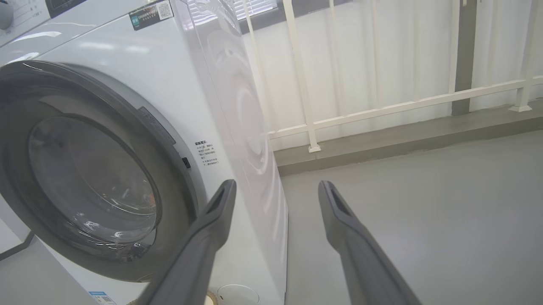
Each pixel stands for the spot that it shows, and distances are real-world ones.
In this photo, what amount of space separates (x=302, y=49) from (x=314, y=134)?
1.567 ft

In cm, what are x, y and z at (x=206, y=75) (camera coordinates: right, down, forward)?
(-10.1, -15.4, 34.1)

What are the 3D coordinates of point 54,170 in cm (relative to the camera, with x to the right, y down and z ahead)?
(-47.7, 0.2, 45.3)

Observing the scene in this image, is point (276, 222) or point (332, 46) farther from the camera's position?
point (332, 46)

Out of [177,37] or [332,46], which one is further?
[332,46]

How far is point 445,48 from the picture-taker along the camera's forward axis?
3.481 feet

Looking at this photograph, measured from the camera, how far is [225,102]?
40.4 centimetres

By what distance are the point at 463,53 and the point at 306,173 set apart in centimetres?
104.2

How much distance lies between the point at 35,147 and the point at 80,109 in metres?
0.209

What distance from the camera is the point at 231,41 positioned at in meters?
0.518

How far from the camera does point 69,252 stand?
1.622 feet

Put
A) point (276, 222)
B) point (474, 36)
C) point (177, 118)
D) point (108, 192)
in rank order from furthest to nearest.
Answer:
point (474, 36) > point (276, 222) > point (108, 192) > point (177, 118)

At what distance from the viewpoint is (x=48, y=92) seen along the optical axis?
309 millimetres

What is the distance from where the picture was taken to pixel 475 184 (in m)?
0.778

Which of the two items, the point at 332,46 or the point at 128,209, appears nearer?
the point at 128,209

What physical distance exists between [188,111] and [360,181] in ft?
2.925

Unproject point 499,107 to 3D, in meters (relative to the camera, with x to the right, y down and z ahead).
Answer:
(1.357, -0.367, 1.157)

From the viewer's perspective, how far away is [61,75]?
28.2cm

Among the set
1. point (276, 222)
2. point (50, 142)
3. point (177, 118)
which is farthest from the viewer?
point (276, 222)

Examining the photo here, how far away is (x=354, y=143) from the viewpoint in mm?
1257

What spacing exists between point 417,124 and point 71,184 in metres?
1.602

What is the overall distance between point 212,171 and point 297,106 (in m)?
1.033

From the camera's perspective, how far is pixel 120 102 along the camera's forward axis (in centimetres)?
29.3
